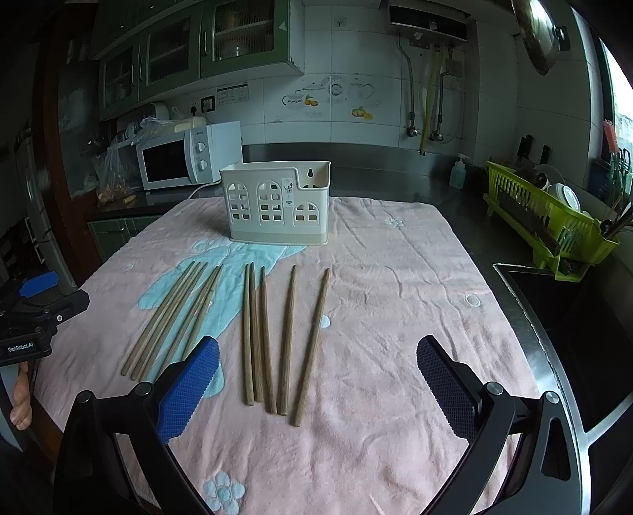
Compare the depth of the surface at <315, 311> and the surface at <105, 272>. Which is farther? surface at <105, 272>
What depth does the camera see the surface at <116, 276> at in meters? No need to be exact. 0.36
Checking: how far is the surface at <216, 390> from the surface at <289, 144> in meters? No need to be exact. 1.13
